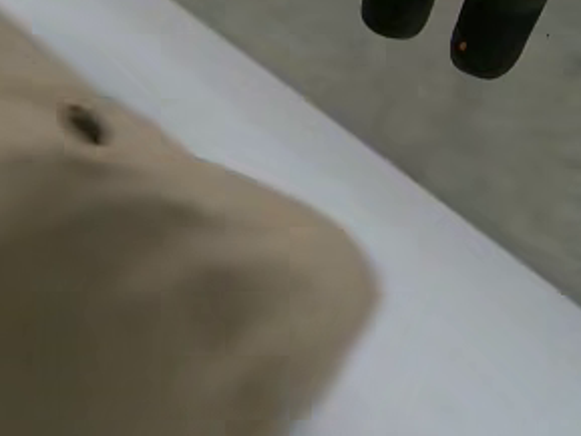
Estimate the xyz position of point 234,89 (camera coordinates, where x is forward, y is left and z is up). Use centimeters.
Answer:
(64.3, 4.7, 10.3)

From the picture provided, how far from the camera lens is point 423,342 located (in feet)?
1.388

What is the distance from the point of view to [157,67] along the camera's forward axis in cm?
57.4

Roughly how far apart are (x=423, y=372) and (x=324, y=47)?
431 mm

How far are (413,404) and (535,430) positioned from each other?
0.294ft

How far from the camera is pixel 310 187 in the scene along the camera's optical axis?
53.2cm

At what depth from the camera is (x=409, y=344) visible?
0.410 m

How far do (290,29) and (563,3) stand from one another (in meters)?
0.234

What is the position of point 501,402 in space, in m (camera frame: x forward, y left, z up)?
(0.417, -0.104, -0.093)

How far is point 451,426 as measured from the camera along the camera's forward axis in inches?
14.25

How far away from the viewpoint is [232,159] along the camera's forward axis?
1.615ft

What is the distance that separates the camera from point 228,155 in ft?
1.623

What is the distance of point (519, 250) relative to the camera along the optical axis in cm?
69.6

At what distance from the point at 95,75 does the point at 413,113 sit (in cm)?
33.1

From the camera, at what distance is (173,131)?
18.64 inches

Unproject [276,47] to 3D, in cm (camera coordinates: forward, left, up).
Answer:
(77.3, 1.6, 16.3)
